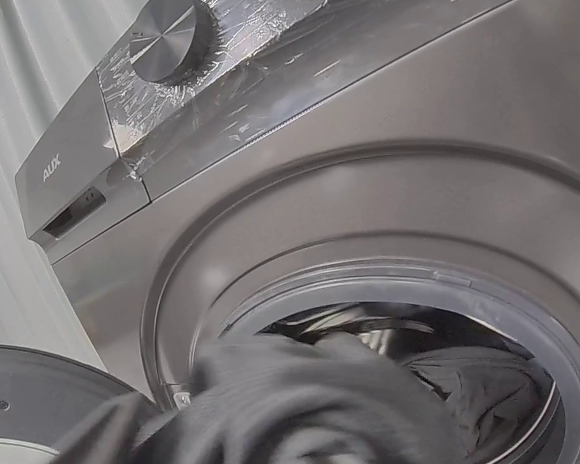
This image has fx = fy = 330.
What's the extra depth of the surface at (297, 228) beyond the surface at (339, 113)? Tell me briefly.

Just about 4.1 centimeters.

I want to know how far the surface at (195, 226) is from the camera. Tell me briefly.

I'd estimate 22.6 centimeters.

So how far away from us is the surface at (178, 25) in this picture? Tell me briefly.

The camera is 16.0 centimeters from the surface at (178, 25).

I'd like to know the distance between the surface at (291, 167) and the surface at (178, 25). Tell me briefly.

Just about 10.4 centimeters.

closest to cam between the surface at (453, 218) and the surface at (276, 294)? Tell me briefly.

Looks like the surface at (453, 218).

the depth at the surface at (291, 167)? Tell me briefly.

I'd say 18.7 centimeters.

how far is it the surface at (339, 113) to the surface at (297, 228)
Tell me briefly.

Estimated: 7.4 centimeters.

Report the point-to-point distance between the surface at (195, 226) and the surface at (276, 294). Tell me briefly.

approx 7.3 centimeters

